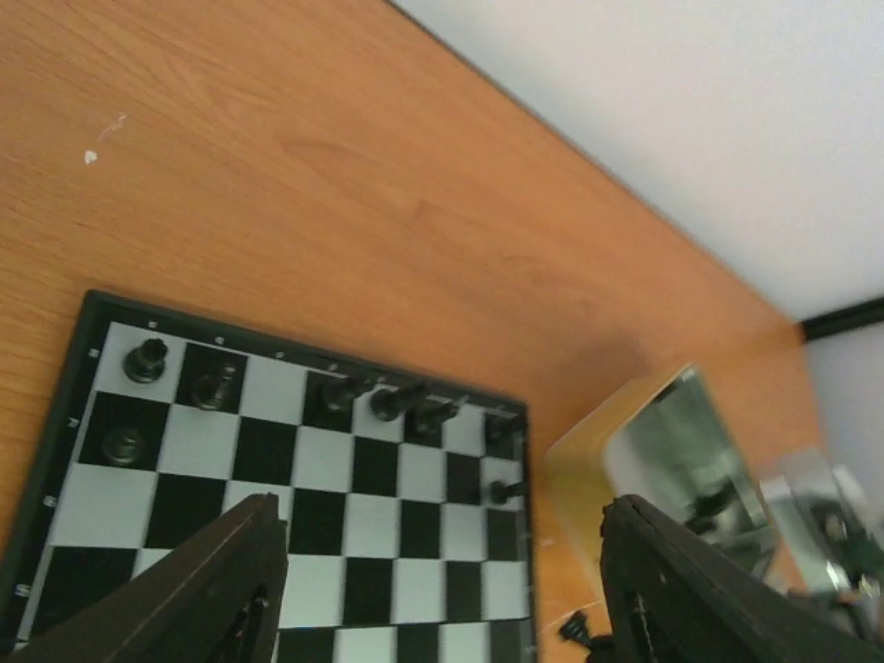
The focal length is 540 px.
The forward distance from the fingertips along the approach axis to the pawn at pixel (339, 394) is 18 centimeters.
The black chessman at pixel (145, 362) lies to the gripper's left.
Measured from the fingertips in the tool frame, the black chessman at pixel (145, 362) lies 13 centimeters left, 4 centimeters down and 13 centimeters forward.
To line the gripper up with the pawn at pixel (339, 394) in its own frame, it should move 6 centimeters left and 8 centimeters down.
